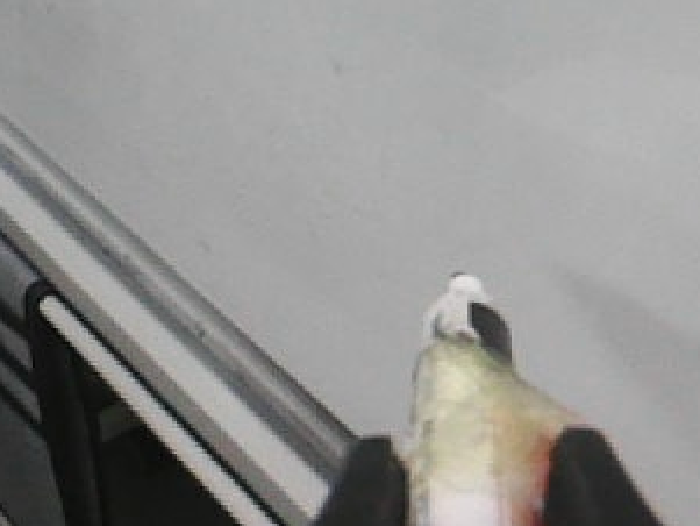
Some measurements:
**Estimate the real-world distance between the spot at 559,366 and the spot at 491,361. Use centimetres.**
Best guess: 14 centimetres.

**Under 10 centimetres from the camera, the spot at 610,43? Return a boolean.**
False

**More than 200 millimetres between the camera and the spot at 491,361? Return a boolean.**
False

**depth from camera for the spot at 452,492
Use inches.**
It's about 4 inches away.

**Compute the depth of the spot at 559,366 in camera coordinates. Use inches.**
That's 11 inches.

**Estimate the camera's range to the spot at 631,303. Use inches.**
Somewhere near 9 inches.

